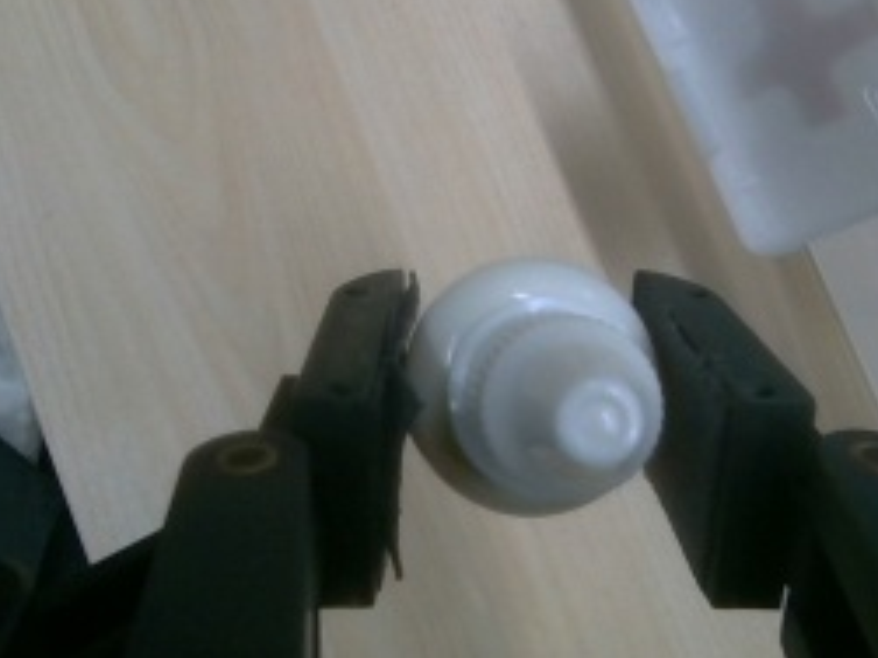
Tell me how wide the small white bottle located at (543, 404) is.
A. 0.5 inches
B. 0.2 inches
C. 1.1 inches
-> C. 1.1 inches
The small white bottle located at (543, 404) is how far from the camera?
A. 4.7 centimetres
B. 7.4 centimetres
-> B. 7.4 centimetres
